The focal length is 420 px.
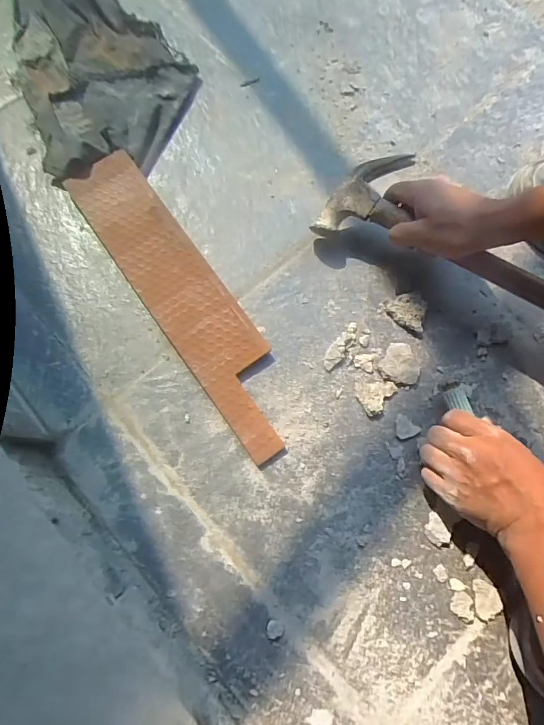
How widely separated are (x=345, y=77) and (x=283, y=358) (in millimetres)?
420

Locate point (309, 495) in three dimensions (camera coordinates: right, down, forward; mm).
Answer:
(38, 134, 425)

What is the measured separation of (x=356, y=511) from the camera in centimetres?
42.2

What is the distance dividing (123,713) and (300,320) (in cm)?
36.5

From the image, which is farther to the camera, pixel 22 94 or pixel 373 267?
pixel 22 94

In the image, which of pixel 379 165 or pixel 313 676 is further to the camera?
pixel 379 165

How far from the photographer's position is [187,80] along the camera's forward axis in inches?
22.23

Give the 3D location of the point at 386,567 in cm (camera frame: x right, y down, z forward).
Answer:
(11.1, 19.9, 40.9)

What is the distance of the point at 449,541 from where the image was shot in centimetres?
41.2

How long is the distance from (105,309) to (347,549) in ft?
1.20

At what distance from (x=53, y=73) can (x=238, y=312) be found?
1.380 ft

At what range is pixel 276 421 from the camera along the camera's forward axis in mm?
445

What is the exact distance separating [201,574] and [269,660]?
9.7 cm

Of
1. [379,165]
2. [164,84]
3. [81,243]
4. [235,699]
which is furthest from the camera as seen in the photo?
[164,84]

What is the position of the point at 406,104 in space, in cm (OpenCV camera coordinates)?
(18.4, -35.3, 57.5)

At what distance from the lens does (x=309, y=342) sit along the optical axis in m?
0.47

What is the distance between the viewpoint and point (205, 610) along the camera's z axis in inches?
15.44

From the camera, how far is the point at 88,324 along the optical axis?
1.553 feet

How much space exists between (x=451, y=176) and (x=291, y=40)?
1.007 ft

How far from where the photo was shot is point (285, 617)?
394mm

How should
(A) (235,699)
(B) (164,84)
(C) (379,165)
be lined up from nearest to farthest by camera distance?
(A) (235,699) → (C) (379,165) → (B) (164,84)

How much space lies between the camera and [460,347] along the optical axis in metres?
0.48

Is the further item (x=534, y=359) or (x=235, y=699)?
(x=534, y=359)
